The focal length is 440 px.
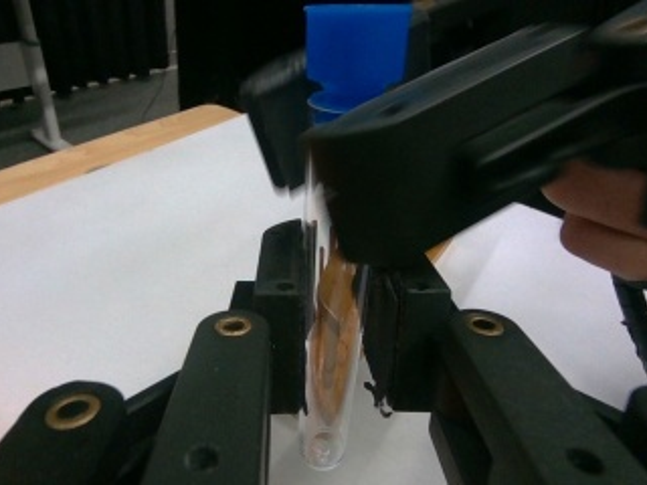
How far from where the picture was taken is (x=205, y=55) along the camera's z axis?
1.386 meters

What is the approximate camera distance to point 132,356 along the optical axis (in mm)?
267

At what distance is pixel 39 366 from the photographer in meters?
0.250

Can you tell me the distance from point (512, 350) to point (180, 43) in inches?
62.89

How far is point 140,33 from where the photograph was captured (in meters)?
2.281

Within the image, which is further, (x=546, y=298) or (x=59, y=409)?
(x=546, y=298)

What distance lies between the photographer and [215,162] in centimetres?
48.1

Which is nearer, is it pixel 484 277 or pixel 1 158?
pixel 484 277

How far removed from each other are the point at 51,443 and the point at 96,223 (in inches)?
14.21

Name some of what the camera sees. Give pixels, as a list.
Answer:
- blue-capped tube (328, 334)

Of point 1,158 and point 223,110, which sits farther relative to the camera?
point 1,158

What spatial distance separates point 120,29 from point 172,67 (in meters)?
0.441

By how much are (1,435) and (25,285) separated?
0.383 ft

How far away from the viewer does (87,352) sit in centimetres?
26.3

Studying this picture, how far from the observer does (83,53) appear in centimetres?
206.9

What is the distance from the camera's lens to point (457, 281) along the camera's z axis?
377 mm

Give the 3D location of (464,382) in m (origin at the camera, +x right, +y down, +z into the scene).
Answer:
(0.020, 0.020, 0.063)

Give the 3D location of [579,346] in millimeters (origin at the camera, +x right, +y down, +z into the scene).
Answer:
(189, 77, 339)
